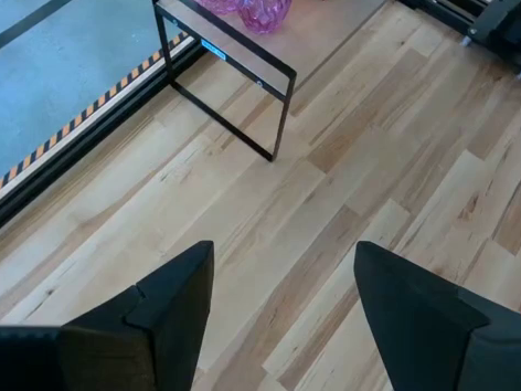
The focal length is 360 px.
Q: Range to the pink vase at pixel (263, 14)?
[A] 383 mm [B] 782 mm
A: A
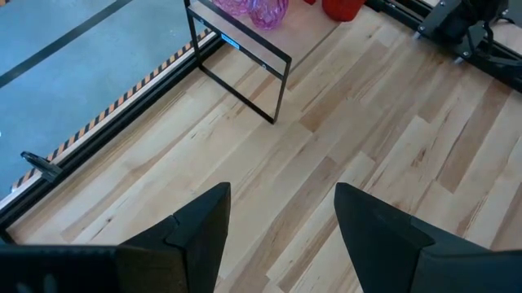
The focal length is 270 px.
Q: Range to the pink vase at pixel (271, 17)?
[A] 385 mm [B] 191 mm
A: A
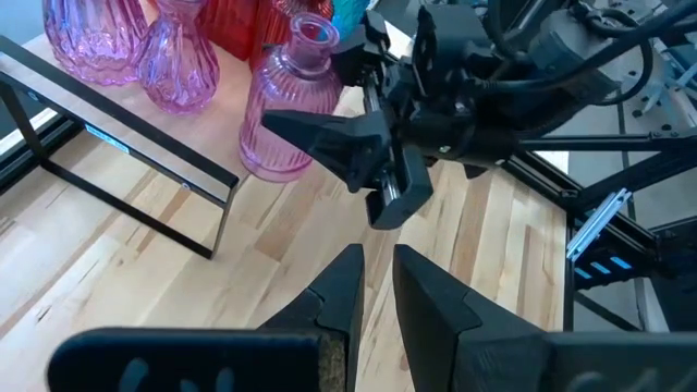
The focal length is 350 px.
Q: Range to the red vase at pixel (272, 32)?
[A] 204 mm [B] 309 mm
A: B
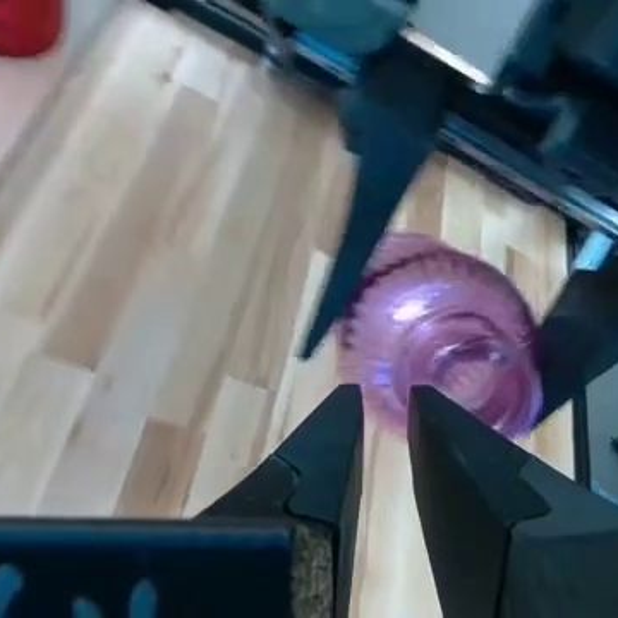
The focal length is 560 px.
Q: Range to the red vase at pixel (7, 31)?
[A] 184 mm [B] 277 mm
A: B
